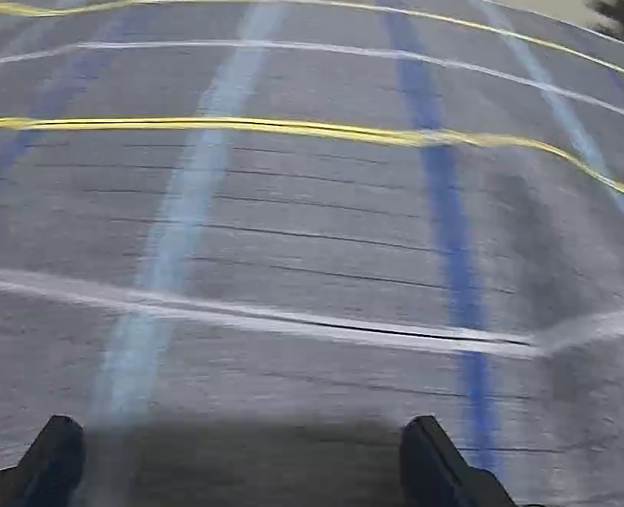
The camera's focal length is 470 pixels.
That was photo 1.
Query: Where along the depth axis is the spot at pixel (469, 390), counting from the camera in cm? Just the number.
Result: 13
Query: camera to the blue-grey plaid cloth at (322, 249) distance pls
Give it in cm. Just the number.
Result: 16
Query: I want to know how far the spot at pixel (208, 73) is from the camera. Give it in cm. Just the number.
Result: 26
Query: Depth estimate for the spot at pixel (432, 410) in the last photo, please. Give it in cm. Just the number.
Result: 12
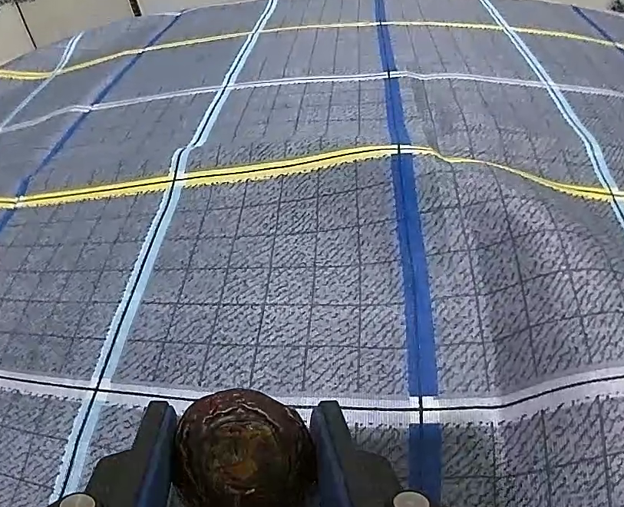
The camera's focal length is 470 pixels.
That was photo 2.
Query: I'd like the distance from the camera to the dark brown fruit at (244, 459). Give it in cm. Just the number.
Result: 10
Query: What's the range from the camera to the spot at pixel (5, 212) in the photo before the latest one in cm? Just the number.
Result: 17
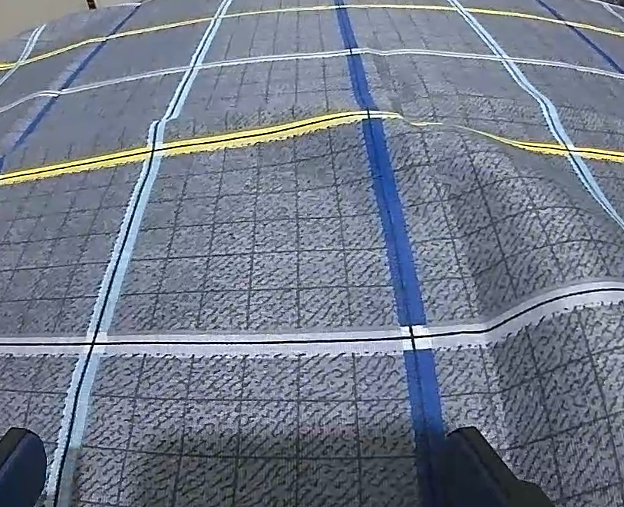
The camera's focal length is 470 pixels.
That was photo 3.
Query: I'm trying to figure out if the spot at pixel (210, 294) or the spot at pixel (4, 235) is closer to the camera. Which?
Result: spot at pixel (210, 294)
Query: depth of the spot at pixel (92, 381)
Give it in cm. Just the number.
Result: 13
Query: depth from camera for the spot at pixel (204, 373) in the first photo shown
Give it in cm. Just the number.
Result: 13
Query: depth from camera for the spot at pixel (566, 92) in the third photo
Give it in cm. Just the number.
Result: 25
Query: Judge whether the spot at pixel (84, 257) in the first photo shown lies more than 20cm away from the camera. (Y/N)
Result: N
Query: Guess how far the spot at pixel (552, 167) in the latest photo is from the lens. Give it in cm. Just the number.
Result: 19
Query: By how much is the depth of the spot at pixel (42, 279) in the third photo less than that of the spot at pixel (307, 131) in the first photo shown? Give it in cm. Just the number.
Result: 5
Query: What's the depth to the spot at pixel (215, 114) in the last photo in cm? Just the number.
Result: 24
